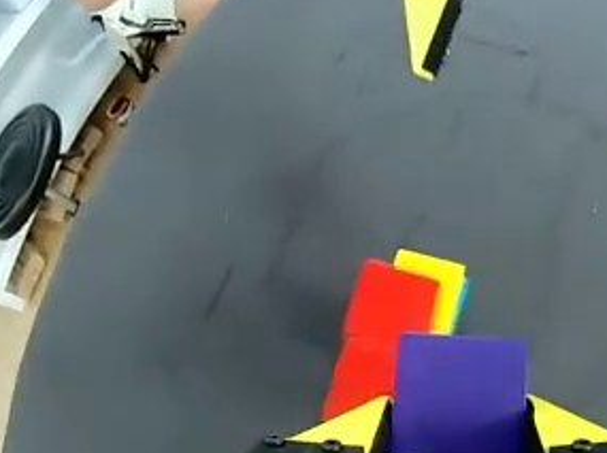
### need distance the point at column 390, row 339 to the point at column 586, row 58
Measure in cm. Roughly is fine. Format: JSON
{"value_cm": 30}

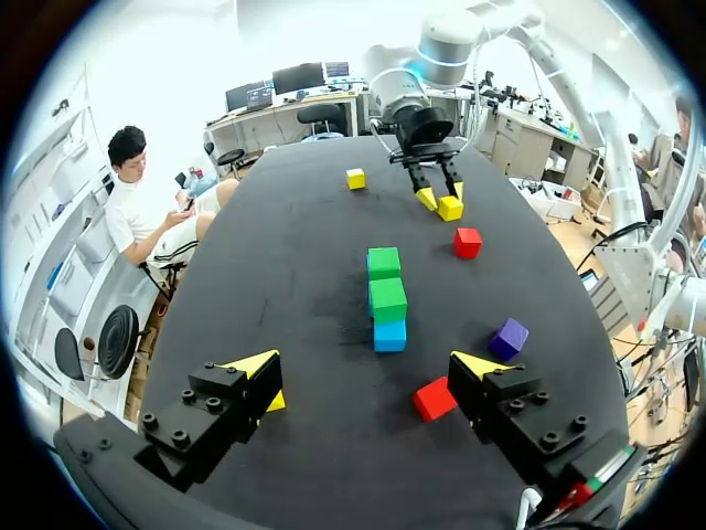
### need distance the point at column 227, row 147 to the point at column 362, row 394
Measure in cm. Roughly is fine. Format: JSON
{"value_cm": 338}

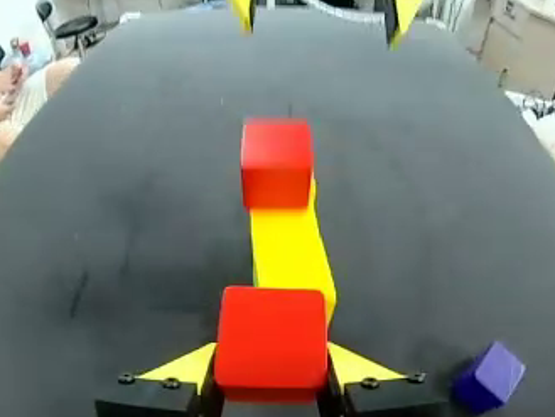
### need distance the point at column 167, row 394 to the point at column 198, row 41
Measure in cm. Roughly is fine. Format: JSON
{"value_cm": 56}

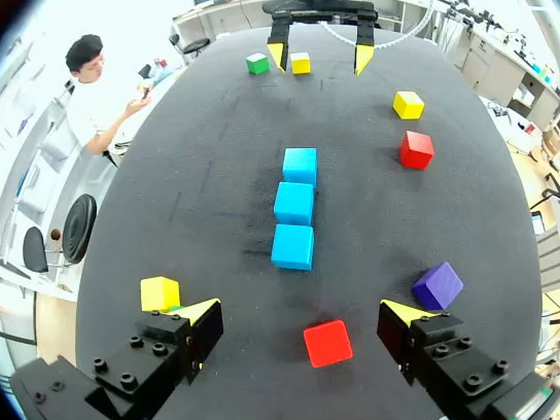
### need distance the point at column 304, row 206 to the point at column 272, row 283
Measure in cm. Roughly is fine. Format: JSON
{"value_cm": 7}

